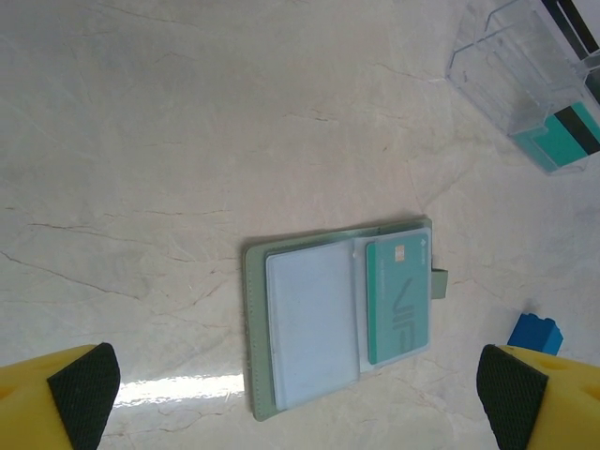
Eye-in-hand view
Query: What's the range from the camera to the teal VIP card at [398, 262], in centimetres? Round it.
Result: 25 centimetres
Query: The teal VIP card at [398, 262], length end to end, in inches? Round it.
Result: 3 inches
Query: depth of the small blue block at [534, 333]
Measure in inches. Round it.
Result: 14 inches
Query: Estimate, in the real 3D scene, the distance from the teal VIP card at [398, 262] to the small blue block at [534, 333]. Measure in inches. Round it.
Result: 9 inches
